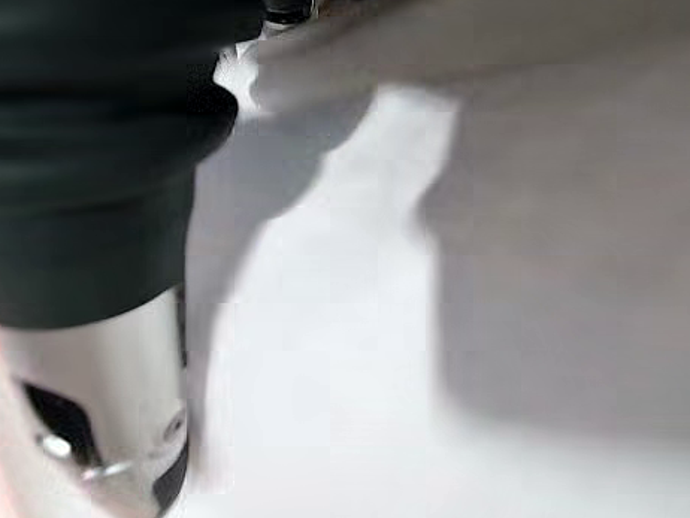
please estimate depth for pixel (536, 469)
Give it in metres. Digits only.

0.085

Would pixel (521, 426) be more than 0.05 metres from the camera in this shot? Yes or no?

Yes

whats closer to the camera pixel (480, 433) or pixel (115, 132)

pixel (115, 132)

